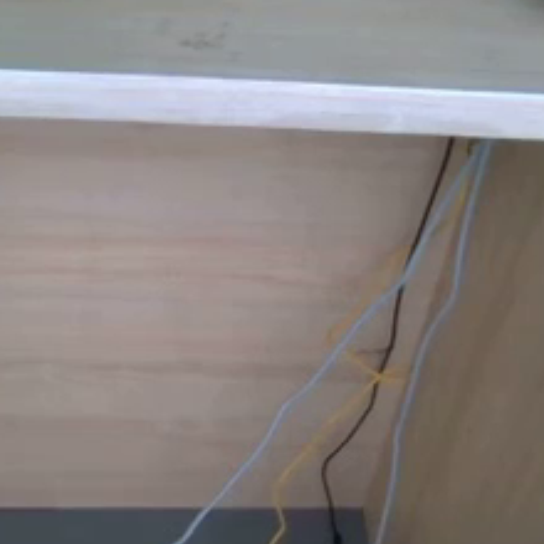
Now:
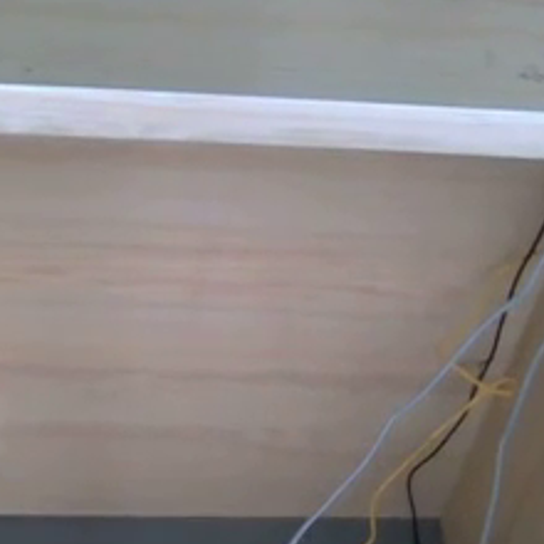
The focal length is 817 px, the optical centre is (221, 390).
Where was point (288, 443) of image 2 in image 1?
[200, 432]
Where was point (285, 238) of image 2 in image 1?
[172, 224]
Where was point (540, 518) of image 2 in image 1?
[436, 504]
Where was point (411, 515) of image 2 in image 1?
[328, 505]
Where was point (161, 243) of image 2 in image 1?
[49, 229]
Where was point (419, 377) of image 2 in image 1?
[324, 364]
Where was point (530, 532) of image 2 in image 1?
[428, 519]
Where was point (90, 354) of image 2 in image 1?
out of view
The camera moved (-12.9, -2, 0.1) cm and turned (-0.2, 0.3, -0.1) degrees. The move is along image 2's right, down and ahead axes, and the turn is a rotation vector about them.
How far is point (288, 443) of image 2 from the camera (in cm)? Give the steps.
In image 1: (200, 432)
Lens distortion: small
Corrected for the turn = (200, 432) rotated by (0.2, -0.3, 0.1) degrees = (196, 429)
Parallax in x = 196 − 288 = -92 px
Pixels from centre = 196 − 221 = -25 px
Depth = (focal length × move right − pixels from centre × move ahead) / parallax = (817 × (-12.9) − (-25) × 0.1) / (-92) = (-10539.3 − (-2.5)) / (-92) = -10536.8 / (-92) = 114.5 cm
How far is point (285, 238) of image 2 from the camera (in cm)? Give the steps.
In image 1: (172, 224)
Lens distortion: small
Corrected for the turn = (172, 224) rotated by (0.2, -0.3, 0.1) degrees = (168, 221)
Parallax in x = 168 − 285 = -117 px
Pixels from centre = 168 − 221 = -53 px
Depth = (focal length × move right − pixels from centre × move ahead) / parallax = (817 × (-12.9) − (-53) × 0.1) / (-117) = (-10539.3 − (-5.3)) / (-117) = -10534 / (-117) = 90.0 cm
